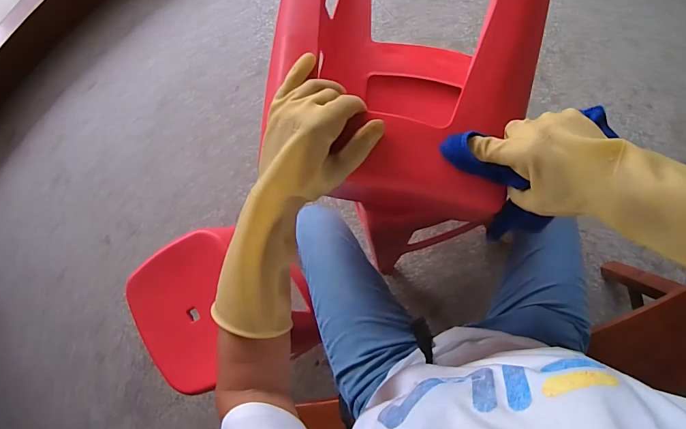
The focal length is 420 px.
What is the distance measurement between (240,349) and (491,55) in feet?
1.209

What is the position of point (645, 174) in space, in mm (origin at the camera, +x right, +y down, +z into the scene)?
(243, -24, 274)

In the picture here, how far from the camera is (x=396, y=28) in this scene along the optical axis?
1.297 meters

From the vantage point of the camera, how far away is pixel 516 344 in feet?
1.564

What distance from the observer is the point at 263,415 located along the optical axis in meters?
0.326

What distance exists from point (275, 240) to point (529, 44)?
12.72 inches

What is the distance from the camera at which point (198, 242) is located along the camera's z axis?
762 mm

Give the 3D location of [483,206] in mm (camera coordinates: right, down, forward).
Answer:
(146, -7, 421)

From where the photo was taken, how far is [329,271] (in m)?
0.685

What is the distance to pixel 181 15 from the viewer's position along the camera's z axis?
4.902 feet

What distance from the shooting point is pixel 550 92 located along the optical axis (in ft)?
3.790

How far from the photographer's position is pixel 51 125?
153.5cm

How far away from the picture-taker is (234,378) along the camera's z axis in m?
0.367

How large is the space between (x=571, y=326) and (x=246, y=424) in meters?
0.492

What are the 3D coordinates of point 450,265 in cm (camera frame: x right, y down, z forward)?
(30.1, 15.0, 116.1)
